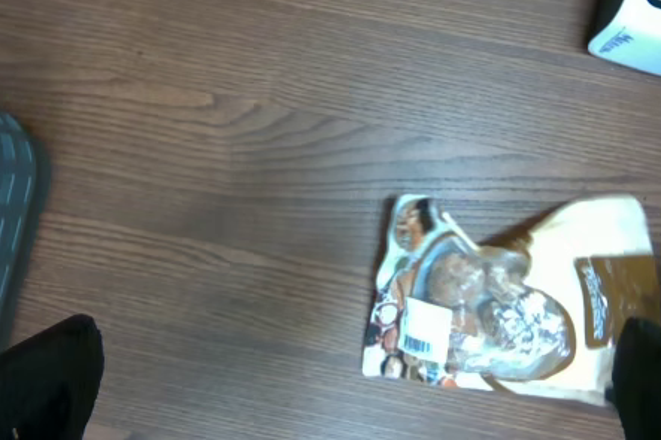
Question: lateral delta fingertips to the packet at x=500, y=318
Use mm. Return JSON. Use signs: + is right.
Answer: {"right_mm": 122}

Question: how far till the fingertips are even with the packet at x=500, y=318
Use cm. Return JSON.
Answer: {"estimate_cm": 23.5}

